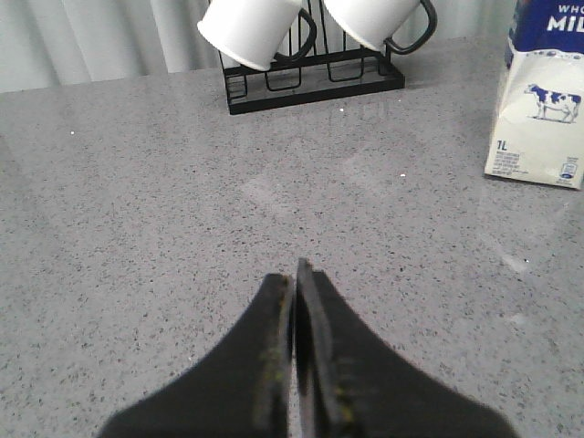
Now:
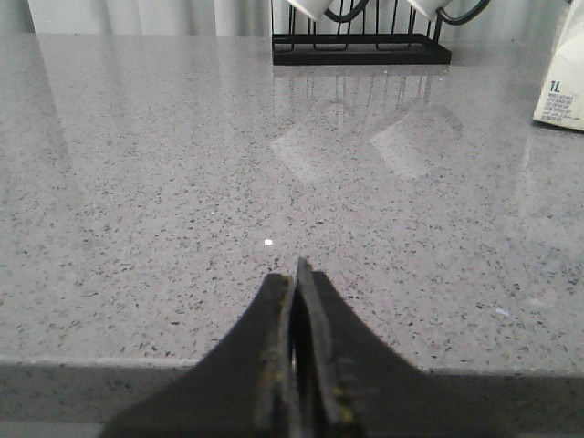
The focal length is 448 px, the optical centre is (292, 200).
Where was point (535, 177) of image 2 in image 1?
[487, 257]
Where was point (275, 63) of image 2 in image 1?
[231, 113]
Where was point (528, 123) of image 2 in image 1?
[482, 172]
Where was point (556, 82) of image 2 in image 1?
[502, 141]
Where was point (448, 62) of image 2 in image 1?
[402, 86]
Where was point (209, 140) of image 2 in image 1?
[173, 244]
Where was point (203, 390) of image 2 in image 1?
on the gripper
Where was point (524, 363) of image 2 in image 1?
out of view
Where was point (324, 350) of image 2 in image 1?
on the gripper
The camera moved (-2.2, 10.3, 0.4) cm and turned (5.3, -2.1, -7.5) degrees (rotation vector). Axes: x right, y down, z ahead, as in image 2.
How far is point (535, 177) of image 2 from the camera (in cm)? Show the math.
Match in image 1: (487, 257)
Lens distortion: small
Corrected for the turn = (487, 257) rotated by (-5.3, 2.1, 7.5) degrees = (499, 328)
Shift in y = 328 − 177 = 151 px
Pixels from centre = 328 − 200 = 128 px
Depth = (focal length × move down − pixels from centre × move ahead) ÷ shift = (448 × 10.3 − 128 × 0.4) ÷ 151 = (4614.4 − 51.2) ÷ 151 = 4563.2 ÷ 151 = 30.2 cm
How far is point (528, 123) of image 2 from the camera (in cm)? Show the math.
Match in image 1: (482, 172)
Lens distortion: small
Corrected for the turn = (482, 172) rotated by (-5.3, 2.1, 7.5) degrees = (501, 240)
Shift in y = 240 − 123 = 117 px
Pixels from centre = 240 − 200 = 40 px
Depth = (focal length × move down − pixels from centre × move ahead) ÷ shift = (448 × 10.3 − 40 × 0.4) ÷ 117 = (4614.4 − 16) ÷ 117 = 4598.4 ÷ 117 = 39.3 cm
